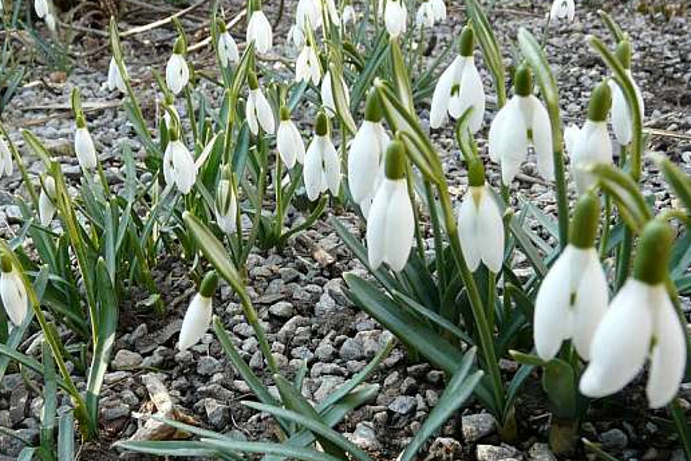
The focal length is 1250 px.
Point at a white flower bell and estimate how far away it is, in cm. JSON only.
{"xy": [640, 328], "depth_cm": 21.3}
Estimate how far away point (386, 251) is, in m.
0.281
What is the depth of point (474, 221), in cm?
28.1
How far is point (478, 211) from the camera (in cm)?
27.9
